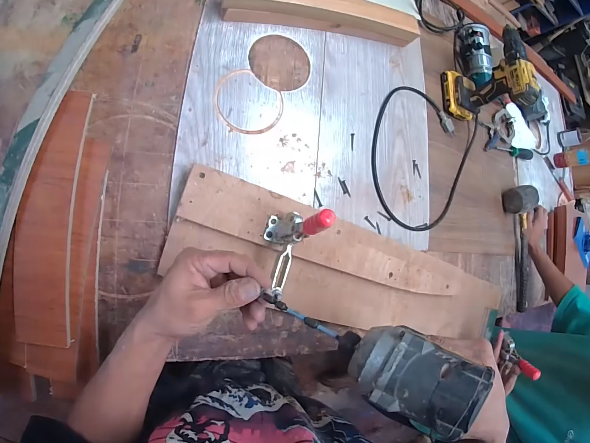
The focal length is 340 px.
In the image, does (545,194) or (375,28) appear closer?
(375,28)

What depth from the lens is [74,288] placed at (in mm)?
363

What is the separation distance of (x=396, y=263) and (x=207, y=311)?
1.206 feet

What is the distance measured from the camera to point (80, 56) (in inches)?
13.55

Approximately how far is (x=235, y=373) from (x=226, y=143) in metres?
0.362

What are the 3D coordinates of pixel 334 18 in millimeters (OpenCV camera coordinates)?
(70, -370, 537)

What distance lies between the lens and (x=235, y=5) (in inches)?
18.24

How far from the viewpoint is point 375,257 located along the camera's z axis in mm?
540

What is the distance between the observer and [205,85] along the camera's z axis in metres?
0.481

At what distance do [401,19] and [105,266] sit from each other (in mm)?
687

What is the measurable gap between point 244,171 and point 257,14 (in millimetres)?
275

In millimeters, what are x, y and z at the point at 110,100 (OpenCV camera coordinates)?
(-275, -180, 427)

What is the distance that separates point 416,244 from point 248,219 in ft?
1.135

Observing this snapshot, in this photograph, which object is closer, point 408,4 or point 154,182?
point 154,182

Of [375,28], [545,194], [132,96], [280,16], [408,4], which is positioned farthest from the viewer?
[545,194]

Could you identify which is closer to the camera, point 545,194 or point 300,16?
point 300,16

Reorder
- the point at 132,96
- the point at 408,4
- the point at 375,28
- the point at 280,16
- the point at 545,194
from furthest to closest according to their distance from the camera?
the point at 545,194
the point at 408,4
the point at 375,28
the point at 280,16
the point at 132,96

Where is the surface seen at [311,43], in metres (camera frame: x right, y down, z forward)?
(0.029, -0.325, 0.560)

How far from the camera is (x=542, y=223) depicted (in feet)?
2.698

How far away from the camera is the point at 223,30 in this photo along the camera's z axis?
1.626 ft

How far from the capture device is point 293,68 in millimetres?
546

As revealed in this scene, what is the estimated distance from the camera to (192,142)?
1.541 ft

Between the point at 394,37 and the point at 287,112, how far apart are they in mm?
307
